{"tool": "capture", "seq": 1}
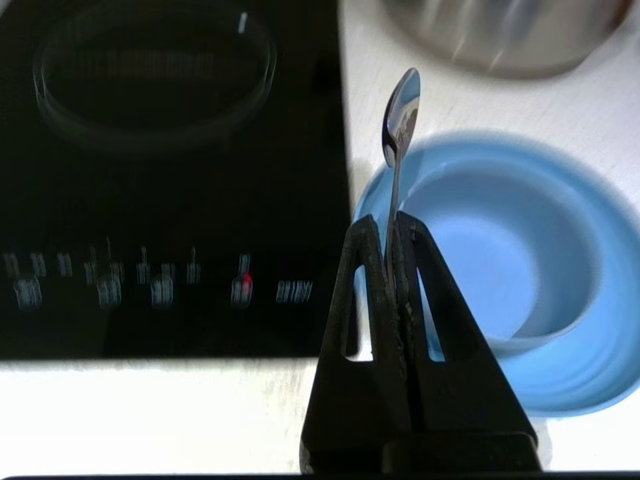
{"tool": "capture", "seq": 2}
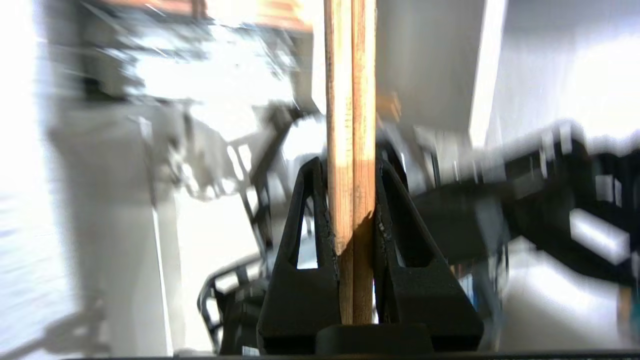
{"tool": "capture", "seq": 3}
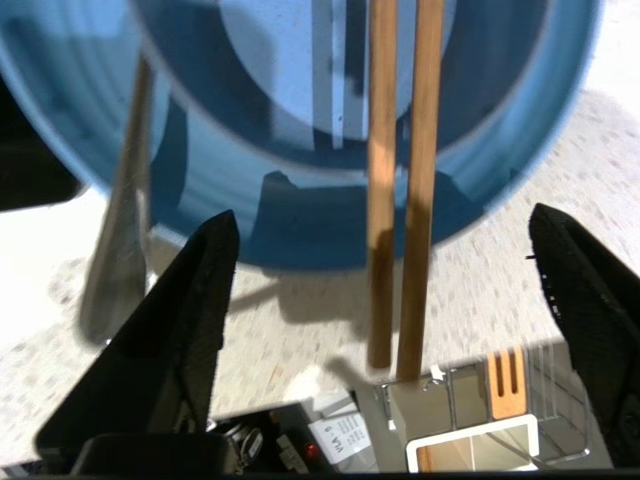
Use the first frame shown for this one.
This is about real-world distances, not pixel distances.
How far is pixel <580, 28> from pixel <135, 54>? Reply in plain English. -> Close to 0.387 m.
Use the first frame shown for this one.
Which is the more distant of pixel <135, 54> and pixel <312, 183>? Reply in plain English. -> Pixel <135, 54> is more distant.
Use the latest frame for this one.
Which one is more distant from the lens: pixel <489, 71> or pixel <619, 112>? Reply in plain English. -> Pixel <619, 112>, by depth.
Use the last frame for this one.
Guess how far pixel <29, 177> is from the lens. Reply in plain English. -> Around 0.175 m.
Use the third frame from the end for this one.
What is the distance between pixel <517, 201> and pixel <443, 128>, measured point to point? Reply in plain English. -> It comes to 0.105 m.
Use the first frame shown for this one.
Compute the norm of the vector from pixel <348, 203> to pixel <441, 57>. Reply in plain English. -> About 0.190 m.
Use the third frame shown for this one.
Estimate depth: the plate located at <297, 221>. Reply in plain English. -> Maybe 0.174 m.
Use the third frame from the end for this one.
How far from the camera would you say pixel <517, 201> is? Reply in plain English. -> Around 0.278 m.
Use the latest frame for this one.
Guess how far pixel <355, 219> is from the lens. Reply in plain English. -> Approximately 0.174 m.
